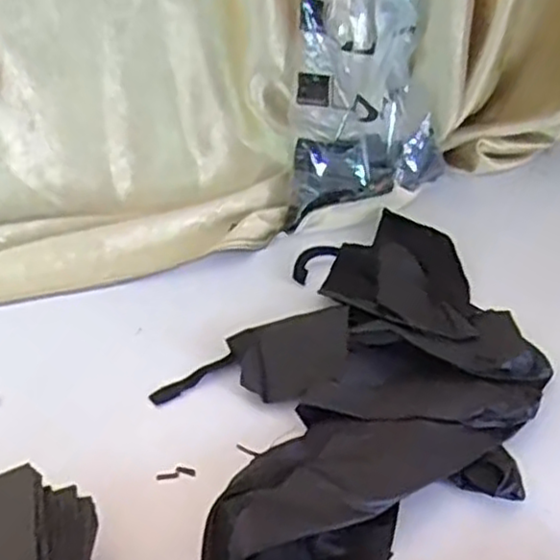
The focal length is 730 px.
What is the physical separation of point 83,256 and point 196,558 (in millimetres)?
507

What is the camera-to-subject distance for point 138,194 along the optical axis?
104.8cm

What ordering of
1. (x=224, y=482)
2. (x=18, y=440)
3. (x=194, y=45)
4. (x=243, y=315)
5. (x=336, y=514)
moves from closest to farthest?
(x=336, y=514)
(x=224, y=482)
(x=18, y=440)
(x=243, y=315)
(x=194, y=45)

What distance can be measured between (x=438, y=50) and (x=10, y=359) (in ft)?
2.124

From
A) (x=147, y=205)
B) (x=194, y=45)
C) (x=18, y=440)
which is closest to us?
(x=18, y=440)

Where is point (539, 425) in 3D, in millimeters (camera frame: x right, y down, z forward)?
(240, 134, 661)

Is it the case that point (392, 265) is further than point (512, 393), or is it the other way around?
point (392, 265)

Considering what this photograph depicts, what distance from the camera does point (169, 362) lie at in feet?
2.496

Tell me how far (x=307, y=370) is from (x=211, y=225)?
1.132 ft

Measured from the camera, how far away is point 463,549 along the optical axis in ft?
1.848

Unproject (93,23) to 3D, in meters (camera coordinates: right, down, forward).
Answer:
(-0.226, -0.311, 0.900)

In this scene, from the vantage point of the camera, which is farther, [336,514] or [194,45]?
[194,45]

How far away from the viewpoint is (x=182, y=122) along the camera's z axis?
1007 millimetres

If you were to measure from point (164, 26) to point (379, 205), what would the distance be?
354 mm

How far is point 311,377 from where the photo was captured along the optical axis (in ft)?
2.284

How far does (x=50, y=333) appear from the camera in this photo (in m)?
0.794

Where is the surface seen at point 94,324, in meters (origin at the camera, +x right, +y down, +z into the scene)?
(-0.202, 0.049, 0.802)

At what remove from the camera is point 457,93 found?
39.57 inches

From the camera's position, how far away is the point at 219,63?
948 millimetres

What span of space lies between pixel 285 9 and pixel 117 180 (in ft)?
1.085

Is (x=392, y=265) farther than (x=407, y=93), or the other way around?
(x=407, y=93)

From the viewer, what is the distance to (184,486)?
0.640m

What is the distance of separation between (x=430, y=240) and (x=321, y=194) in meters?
0.156
